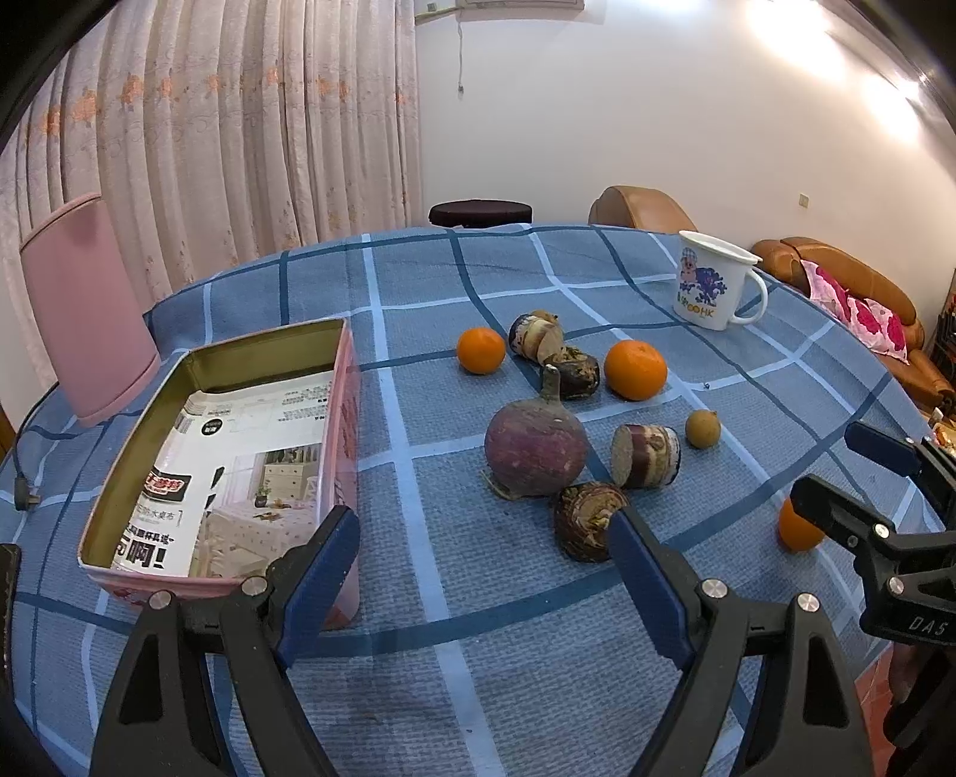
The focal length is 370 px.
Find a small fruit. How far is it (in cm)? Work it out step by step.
Position in the image: (479, 349)
Edge pixels: (456, 351), (505, 351)
Size in the image = 505 - 456 = 49 px
True size ≈ 3.5 cm
Depth = focal length * true size / size in the image = 370 * 3.5 / 49 = 26.4 cm
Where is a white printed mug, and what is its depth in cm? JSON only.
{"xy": [715, 268], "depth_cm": 31.1}
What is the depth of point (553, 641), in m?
0.127
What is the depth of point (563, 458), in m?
0.163
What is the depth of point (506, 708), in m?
0.105
